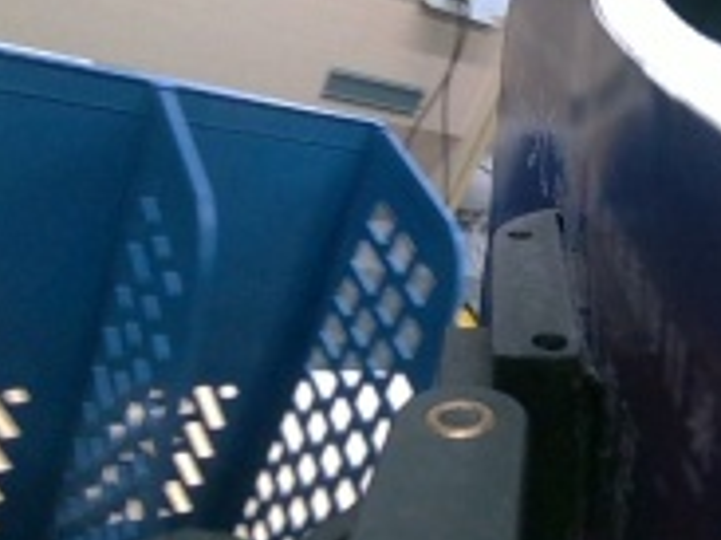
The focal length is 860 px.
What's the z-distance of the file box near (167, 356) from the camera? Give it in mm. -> approximately 254 mm
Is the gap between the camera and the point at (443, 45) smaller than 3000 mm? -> yep
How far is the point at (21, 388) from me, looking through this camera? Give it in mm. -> approximately 347 mm
